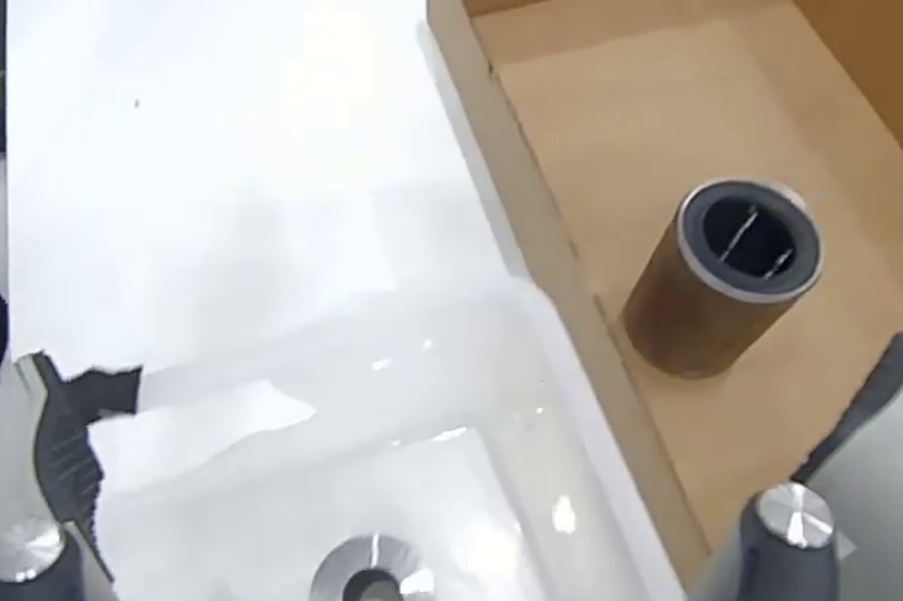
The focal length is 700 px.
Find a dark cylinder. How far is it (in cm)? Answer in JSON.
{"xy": [719, 276], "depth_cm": 22.4}
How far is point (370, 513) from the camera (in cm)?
26.7
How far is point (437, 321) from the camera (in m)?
0.301
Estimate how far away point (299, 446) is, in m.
0.279
